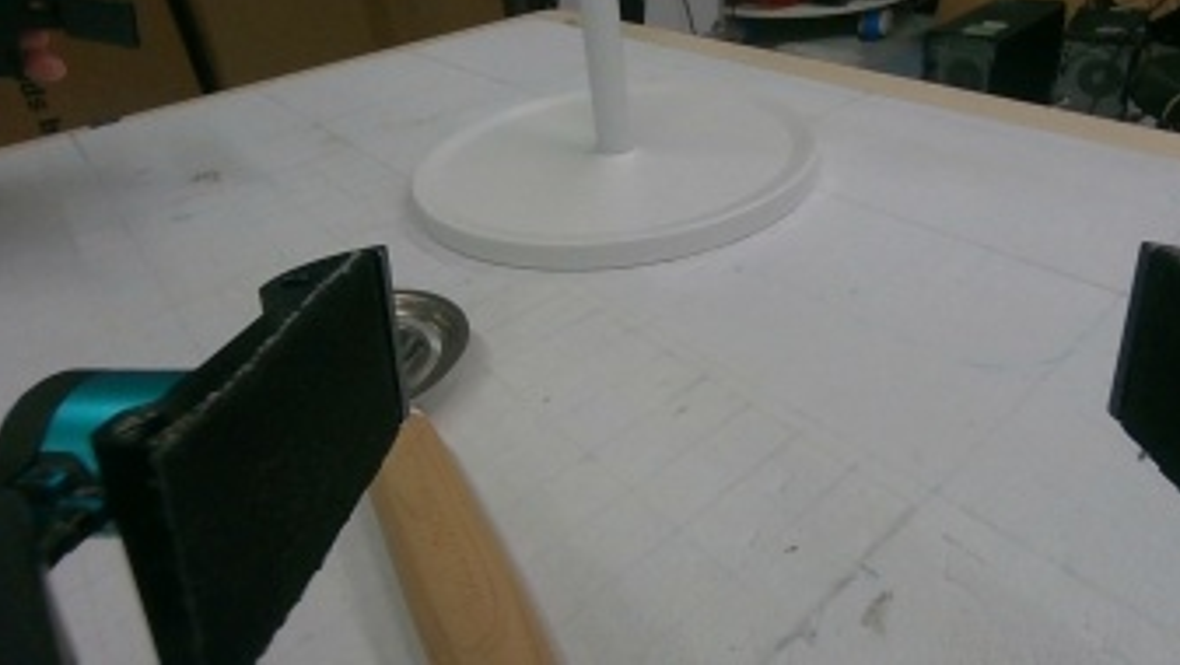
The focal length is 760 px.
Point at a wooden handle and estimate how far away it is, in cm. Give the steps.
Location: (477, 621)
Endpoints: (401, 577), (492, 531)
Apparent size = √((492 − 401)² + (577 − 531)²) = 102 px
Real size ≈ 2.2 cm
Depth = focal length × real size ÷ apparent size = 760 × 2.2 ÷ 102 = 16.4 cm
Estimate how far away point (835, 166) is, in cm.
38.4
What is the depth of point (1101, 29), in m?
1.602
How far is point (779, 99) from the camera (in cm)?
47.3
